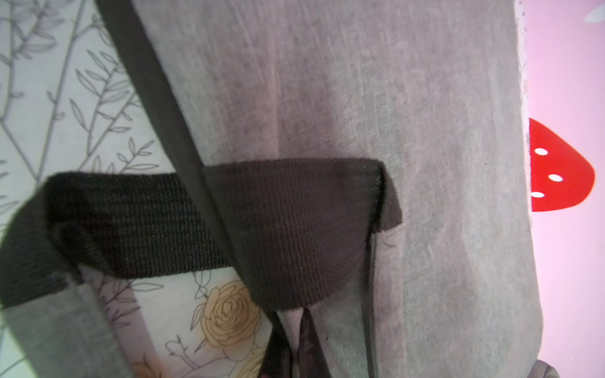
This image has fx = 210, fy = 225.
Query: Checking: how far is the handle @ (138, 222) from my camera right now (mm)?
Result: 71 millimeters.
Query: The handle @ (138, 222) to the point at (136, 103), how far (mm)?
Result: 38 millimeters.
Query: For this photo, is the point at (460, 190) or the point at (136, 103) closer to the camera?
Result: The point at (136, 103).
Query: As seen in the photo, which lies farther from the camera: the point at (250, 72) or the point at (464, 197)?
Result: The point at (464, 197).
